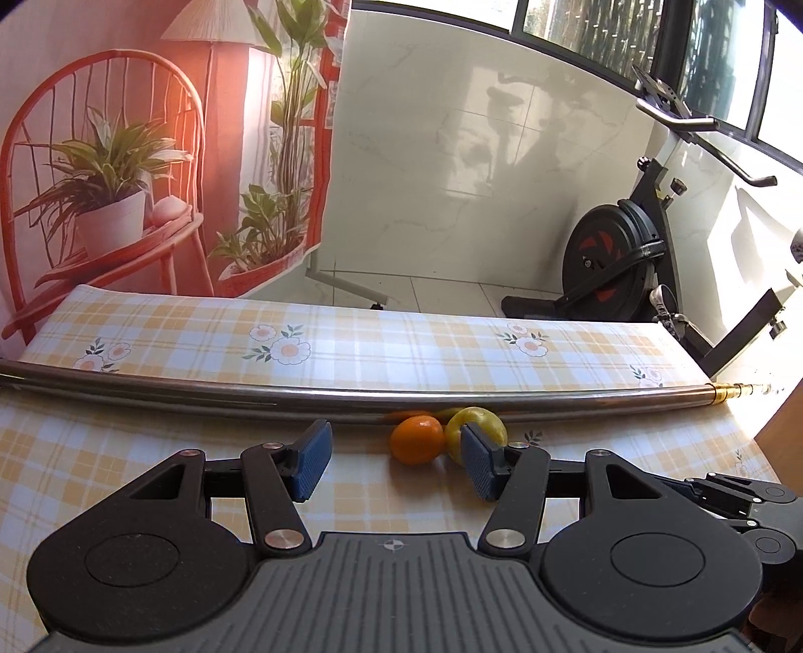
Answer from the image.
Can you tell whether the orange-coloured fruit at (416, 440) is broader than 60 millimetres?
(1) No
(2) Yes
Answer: (1) No
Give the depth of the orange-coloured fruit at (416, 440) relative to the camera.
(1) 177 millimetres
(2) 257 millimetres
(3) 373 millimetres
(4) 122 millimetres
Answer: (2) 257 millimetres
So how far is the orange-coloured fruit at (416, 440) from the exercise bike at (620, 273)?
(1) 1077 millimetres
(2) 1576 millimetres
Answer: (1) 1077 millimetres
